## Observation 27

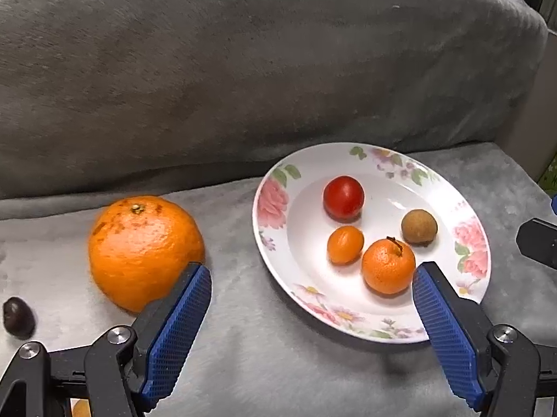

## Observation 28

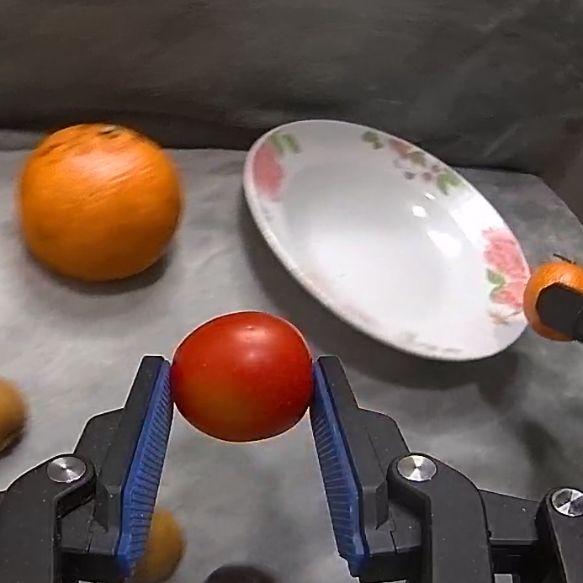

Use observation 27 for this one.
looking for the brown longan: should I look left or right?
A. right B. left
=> A.
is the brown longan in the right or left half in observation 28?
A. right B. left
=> B.
